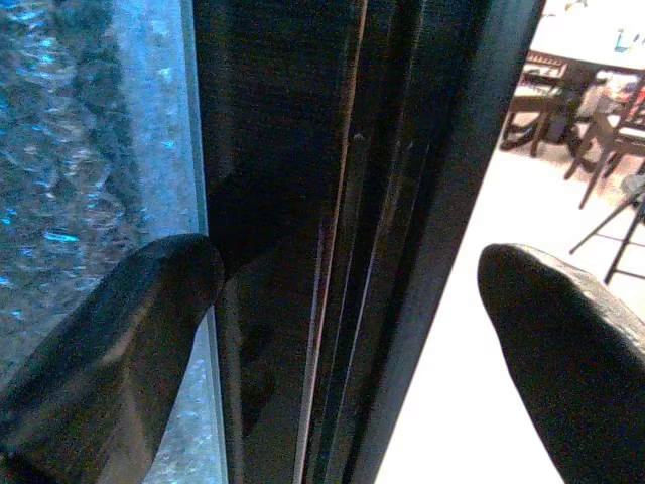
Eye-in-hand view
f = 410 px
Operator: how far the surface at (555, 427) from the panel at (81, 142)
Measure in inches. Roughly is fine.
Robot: 4
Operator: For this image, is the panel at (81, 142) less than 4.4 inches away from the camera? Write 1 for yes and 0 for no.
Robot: 1
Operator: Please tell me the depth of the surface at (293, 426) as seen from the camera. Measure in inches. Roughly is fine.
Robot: 5
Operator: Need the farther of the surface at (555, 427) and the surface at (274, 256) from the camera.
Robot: surface at (274, 256)
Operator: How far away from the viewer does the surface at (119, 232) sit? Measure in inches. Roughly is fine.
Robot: 4
